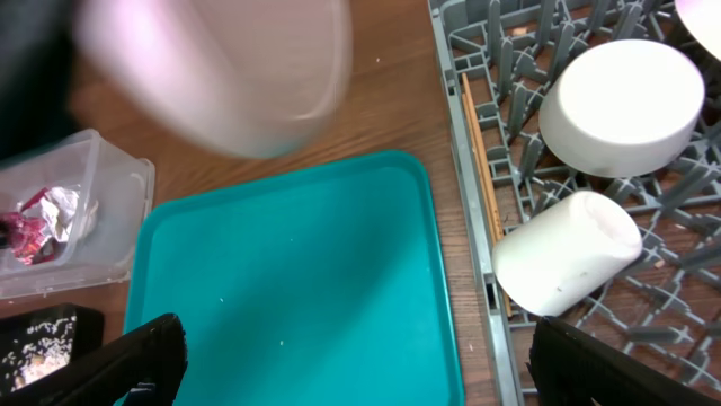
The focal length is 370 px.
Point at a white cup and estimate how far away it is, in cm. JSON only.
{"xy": [564, 253], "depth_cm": 25.1}
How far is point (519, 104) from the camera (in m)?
0.340
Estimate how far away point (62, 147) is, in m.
0.502
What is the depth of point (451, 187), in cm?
40.3
